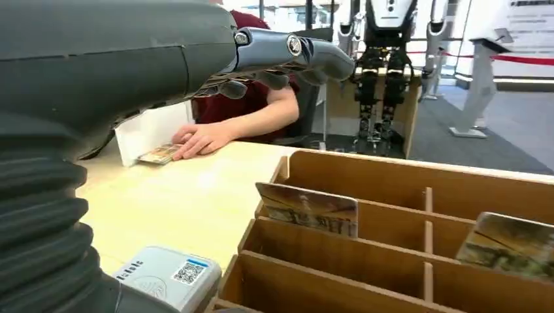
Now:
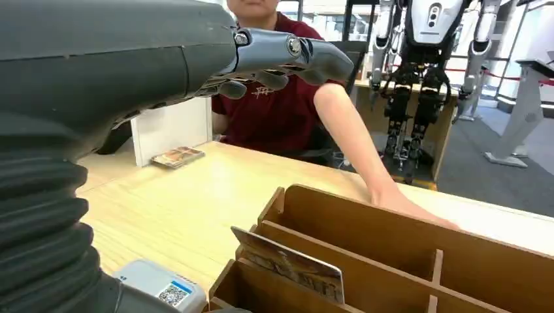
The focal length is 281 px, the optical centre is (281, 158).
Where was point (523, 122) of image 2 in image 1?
[479, 96]
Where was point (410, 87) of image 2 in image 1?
[376, 70]
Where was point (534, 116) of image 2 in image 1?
[488, 90]
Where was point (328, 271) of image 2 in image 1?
[345, 203]
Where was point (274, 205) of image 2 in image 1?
[281, 171]
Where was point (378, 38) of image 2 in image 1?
[342, 25]
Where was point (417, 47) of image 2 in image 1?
[379, 32]
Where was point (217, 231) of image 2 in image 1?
[217, 216]
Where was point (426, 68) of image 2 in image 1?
[389, 52]
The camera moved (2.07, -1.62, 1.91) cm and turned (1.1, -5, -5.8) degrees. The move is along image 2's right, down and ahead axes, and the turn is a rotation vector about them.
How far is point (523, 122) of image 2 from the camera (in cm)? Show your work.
In image 1: (479, 96)
Lens distortion: small
Without the rotation = (479, 96) rotated by (-1.1, 5, 5.8) degrees = (523, 120)
Shift in y = 120 - 122 = -2 px, too small to triangulate
Depth by eye ≈ 219.0 cm
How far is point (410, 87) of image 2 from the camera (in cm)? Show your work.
In image 1: (376, 70)
Lens distortion: small
Without the rotation = (376, 70) rotated by (-1.1, 5, 5.8) degrees = (412, 84)
Shift in y = 84 - 87 = -3 px, too small to triangulate
Depth by eye ≈ 169.9 cm
